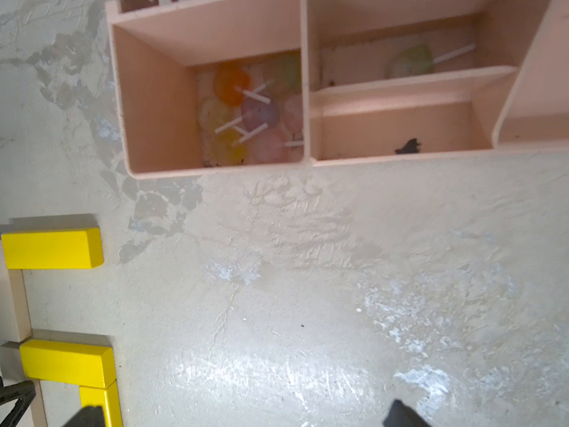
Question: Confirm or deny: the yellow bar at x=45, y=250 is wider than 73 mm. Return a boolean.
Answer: false

